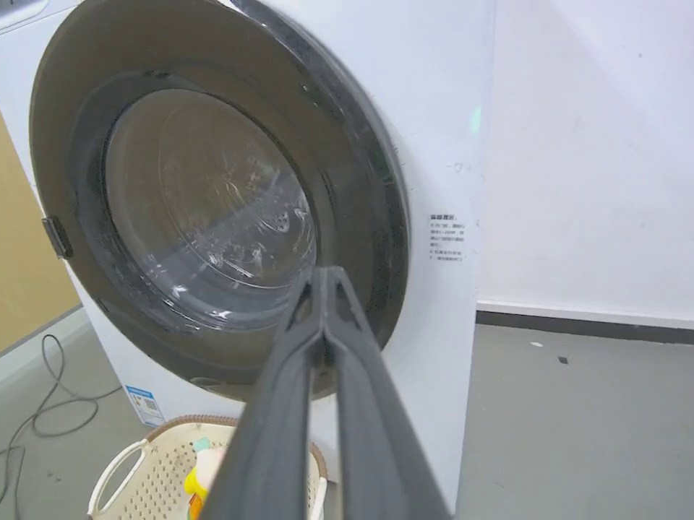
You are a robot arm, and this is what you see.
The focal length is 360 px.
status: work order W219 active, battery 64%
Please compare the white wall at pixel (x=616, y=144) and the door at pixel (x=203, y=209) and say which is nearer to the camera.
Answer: The door.
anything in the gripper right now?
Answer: No, the gripper doesn't appear to be holding anything.
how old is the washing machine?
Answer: Can't tell from the photo.
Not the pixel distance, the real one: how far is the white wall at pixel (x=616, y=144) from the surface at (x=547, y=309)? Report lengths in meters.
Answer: 0.394 meters.
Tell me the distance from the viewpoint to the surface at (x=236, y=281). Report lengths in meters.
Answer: 0.498 meters.
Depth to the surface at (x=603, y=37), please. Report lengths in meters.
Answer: 0.637 meters.
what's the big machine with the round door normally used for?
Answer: Washing or drying clothes.
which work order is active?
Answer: The active work order is W219.
